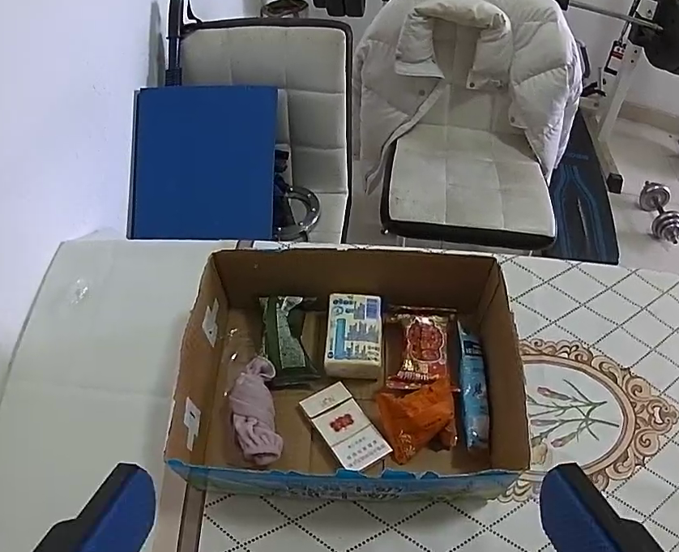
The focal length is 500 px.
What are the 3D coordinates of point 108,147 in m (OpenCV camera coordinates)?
(-0.427, -0.248, 0.838)

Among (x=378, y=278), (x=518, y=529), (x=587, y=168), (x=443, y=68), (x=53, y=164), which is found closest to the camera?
(x=518, y=529)

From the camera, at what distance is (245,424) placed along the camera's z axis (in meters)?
0.477

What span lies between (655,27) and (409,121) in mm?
1123

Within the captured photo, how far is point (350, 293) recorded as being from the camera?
0.593 m

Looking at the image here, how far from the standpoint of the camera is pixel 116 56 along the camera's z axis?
0.805 m

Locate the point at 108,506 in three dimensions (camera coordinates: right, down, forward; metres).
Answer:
(-0.049, 0.047, 0.087)

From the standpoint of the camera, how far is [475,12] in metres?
1.024

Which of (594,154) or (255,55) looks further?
(594,154)

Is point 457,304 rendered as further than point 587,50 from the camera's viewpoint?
No

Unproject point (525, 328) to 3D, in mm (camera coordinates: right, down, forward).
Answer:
(240, 65, 608)

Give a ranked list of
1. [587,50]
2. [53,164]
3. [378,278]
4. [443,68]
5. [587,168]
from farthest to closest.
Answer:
1. [587,50]
2. [587,168]
3. [443,68]
4. [53,164]
5. [378,278]

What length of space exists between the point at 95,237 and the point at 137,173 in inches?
7.14

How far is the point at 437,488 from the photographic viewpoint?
41.8 centimetres

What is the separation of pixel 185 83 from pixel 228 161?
230 millimetres

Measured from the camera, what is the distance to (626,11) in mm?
1689

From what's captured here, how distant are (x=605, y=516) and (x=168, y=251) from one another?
0.689 metres

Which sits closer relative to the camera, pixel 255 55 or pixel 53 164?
pixel 53 164

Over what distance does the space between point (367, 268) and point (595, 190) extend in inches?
54.00

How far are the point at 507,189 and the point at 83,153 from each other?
95.3cm

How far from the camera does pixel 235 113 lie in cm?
94.8

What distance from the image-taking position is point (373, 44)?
45.60 inches

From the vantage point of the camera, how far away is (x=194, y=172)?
3.127 feet
